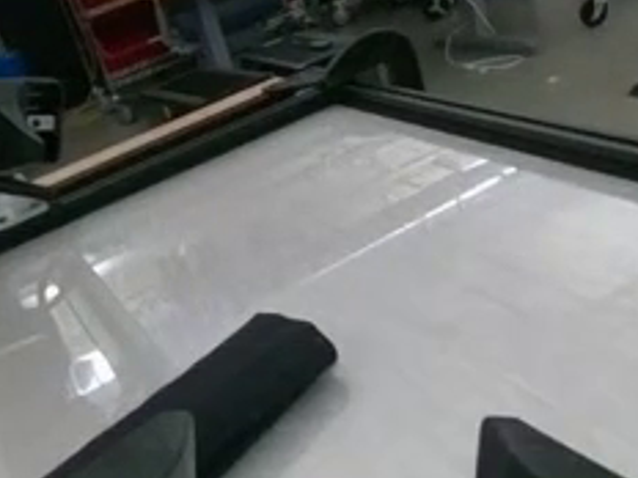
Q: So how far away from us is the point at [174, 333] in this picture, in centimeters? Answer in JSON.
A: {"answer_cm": 52.4}
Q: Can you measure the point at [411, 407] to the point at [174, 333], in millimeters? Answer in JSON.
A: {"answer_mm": 181}
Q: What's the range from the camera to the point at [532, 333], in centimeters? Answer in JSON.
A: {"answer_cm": 42.6}
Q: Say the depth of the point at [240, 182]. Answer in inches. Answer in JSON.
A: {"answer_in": 29.2}
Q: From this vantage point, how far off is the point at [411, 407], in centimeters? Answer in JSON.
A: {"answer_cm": 39.7}
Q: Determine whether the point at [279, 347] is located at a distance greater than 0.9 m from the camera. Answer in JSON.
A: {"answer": false}
